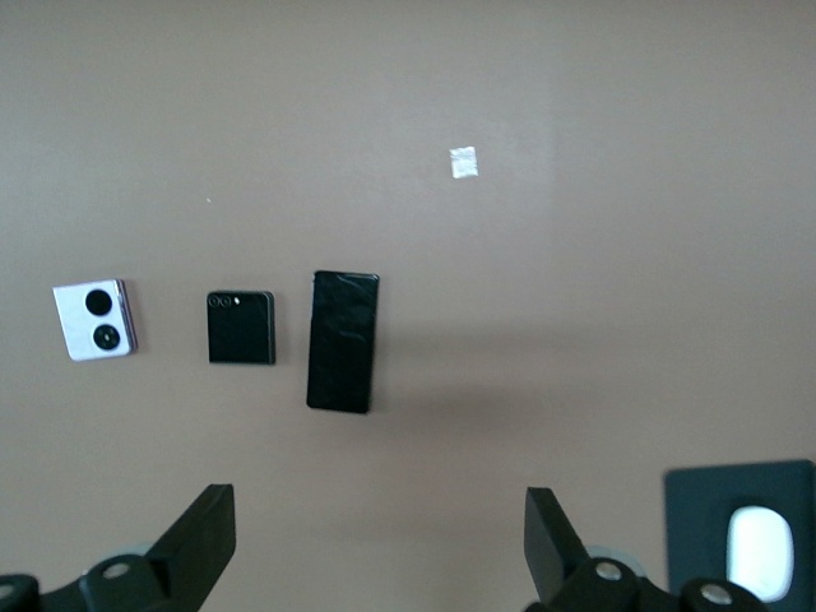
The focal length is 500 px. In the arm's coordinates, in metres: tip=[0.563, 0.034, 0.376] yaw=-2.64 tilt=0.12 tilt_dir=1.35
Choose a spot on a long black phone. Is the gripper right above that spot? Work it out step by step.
Long black phone: at (344, 302)
Spot straight below the gripper: (429, 306)
Error right in the image ~ -0.092 m
Error up in the image ~ 0.006 m
Image right, in the arm's axes = (cos(yaw), sin(yaw)) = (cos(-2.64), sin(-2.64)) = (-0.877, -0.481)
Image up, in the arm's axes = (-sin(yaw), cos(yaw)) = (0.481, -0.877)
Move = error right * image right + error up * image up = -0.092 * (-0.877, -0.481) + 0.006 * (0.481, -0.877) = (0.084, 0.039) m
Goal = tip + move = (0.563, 0.034) + (0.084, 0.039) = (0.647, 0.073) m
Length of the move = sqrt(0.084**2 + 0.039**2) = 0.093 m
Lined up (within 0.02 m)? 0.093 >= 0.02, so no
